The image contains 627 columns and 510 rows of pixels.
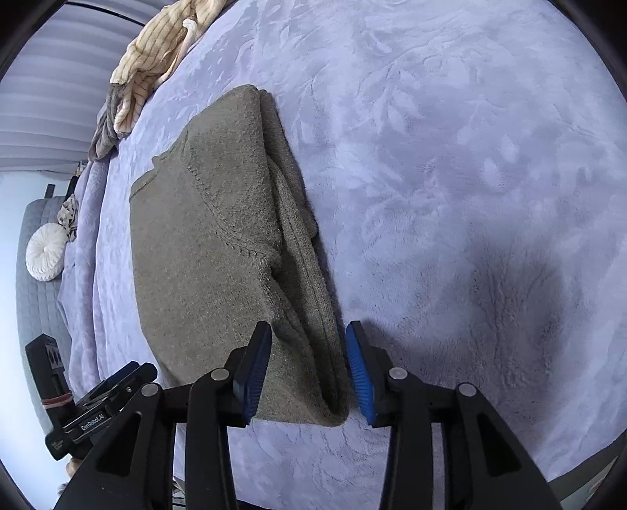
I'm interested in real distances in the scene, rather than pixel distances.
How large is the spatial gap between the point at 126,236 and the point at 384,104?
43.7 centimetres

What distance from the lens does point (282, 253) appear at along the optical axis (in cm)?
14.5

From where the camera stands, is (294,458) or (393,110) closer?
(393,110)

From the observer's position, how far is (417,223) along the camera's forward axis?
0.371 ft

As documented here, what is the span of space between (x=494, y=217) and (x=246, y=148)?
0.158 meters

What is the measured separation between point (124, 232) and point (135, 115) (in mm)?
277

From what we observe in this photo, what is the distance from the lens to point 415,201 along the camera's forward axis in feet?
0.371

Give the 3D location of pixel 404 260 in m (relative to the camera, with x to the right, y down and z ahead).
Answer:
(0.049, -0.004, 0.118)

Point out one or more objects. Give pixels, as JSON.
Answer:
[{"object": "round white cushion", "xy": [45, 251]}, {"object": "striped cream garment", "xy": [157, 51]}]

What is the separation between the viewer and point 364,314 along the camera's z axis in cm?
13.0

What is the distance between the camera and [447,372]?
104mm

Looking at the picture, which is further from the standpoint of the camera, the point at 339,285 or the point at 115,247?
the point at 115,247

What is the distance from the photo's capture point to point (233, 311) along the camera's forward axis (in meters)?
0.156

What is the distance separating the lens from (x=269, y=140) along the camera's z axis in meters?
0.158

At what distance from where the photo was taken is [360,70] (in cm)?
12.1

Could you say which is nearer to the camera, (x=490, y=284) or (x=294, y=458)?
(x=490, y=284)

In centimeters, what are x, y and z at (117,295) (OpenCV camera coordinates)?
(-41.9, 6.0, 40.2)

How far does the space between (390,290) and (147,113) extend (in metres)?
0.491
